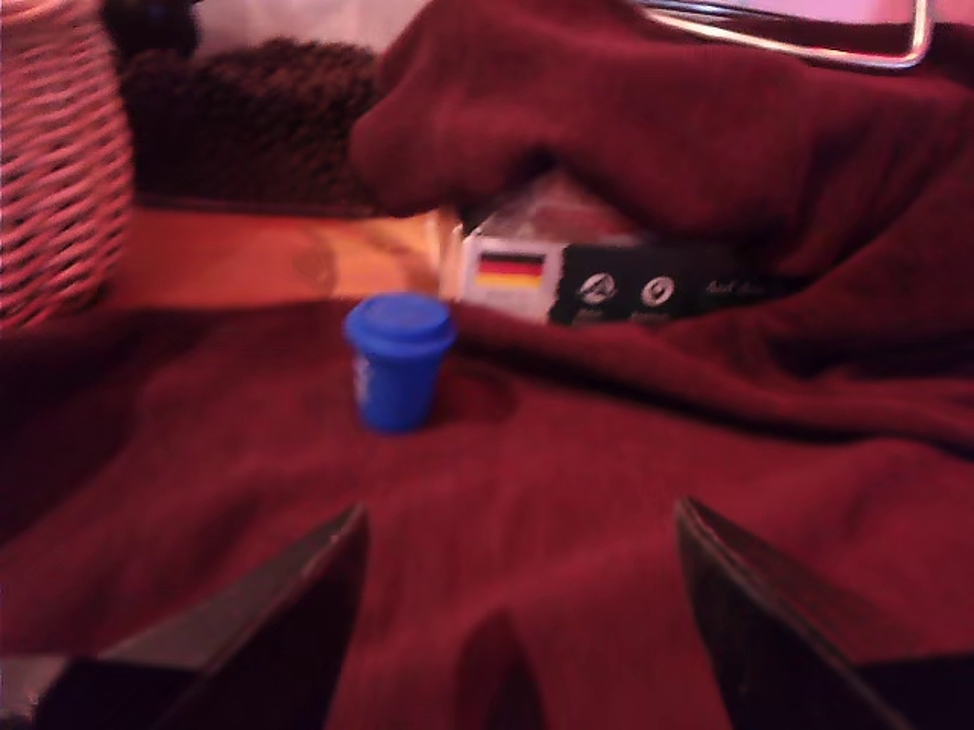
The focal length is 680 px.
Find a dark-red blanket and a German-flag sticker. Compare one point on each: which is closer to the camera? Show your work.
Dark-red blanket: at (174, 444), depth ≈ 21.1 cm
German-flag sticker: at (498, 269), depth ≈ 27.1 cm
Depths: 21.1 < 27.1
Closer: dark-red blanket
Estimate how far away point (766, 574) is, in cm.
9.5
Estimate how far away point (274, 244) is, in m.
0.355
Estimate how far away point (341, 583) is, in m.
0.112
